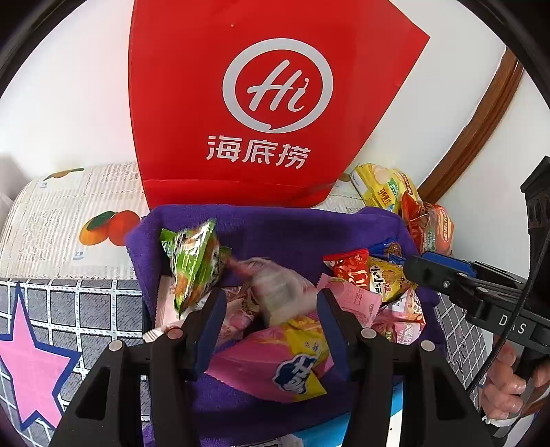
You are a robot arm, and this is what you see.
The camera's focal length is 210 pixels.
Question: How far away from the viewer does point <206, 154> sit?
Answer: 17.1 cm.

Question: Compute the norm of the vector from point <399, 251> to point <435, 133>.
Answer: 35.4 cm.

Question: Quick one: how much further out is point <162, 129> than point <209, 69>?
Answer: 3.2 cm.

Question: Let me know the depth of point <184, 215>.
Answer: 18.7 cm.

Question: Estimate how far point <274, 152> lies from point <162, 129> in the physical scene.
Answer: 10.2 cm.

